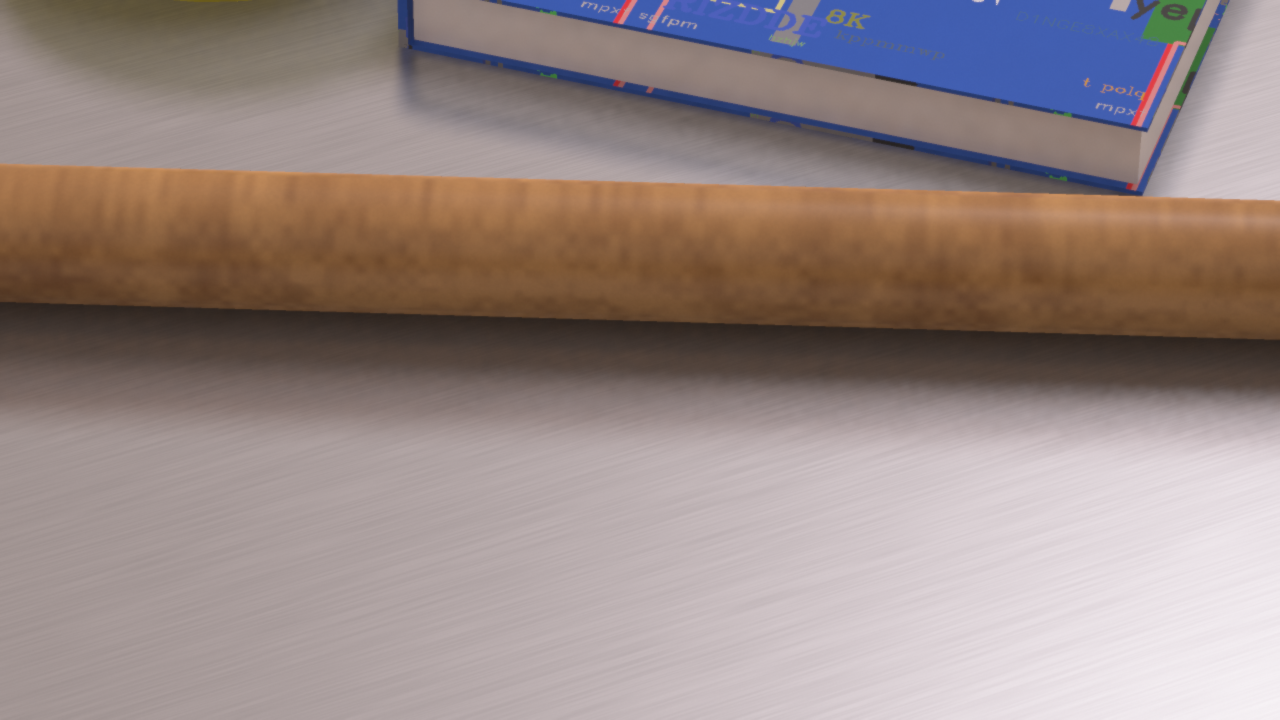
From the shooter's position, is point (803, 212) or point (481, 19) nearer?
point (803, 212)

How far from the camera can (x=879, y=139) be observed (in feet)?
3.17

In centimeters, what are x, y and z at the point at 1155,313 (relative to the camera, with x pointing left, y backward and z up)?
(-9.2, -90.7, 0.8)

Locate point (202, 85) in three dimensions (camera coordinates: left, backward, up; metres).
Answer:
(0.084, -0.982, 0.053)

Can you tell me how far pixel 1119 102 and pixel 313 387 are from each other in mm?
163

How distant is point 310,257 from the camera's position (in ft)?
2.98

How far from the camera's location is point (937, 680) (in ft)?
2.78

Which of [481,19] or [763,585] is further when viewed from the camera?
[481,19]

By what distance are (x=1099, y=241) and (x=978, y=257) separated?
22 mm

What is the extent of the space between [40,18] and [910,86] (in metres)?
0.17

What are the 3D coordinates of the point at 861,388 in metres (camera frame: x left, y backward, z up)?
(-0.039, -0.909, -0.005)

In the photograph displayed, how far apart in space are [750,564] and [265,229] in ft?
0.36

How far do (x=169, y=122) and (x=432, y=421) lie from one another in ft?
0.34

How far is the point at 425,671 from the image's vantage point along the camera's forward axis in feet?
2.79

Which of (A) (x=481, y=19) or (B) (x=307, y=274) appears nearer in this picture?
(B) (x=307, y=274)

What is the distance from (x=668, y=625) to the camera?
859 millimetres

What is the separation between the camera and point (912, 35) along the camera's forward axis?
3.178 ft

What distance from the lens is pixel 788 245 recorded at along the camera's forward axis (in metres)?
0.91

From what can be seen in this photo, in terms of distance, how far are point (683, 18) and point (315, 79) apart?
0.07 m

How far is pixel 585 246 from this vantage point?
0.91m

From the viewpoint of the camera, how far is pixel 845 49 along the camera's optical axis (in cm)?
96.5
